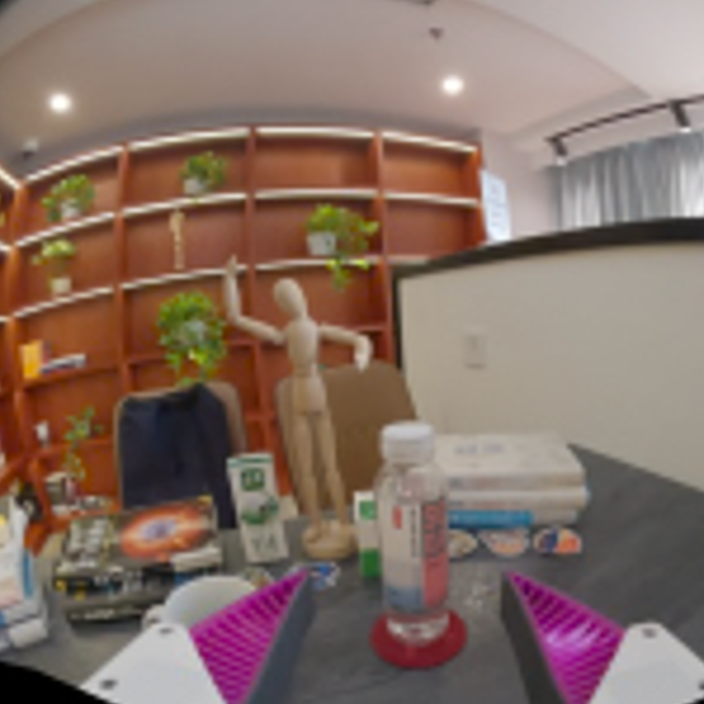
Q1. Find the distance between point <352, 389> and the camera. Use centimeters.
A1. 112.7 centimeters.

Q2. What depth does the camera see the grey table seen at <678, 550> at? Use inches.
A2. 12.6 inches.

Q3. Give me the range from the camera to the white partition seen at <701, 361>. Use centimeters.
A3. 44.3 centimeters.

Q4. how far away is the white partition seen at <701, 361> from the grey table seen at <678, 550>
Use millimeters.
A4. 289 millimeters.

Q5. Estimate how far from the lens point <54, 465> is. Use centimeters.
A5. 214.4 centimeters.

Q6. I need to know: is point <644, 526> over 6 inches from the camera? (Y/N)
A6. Y.

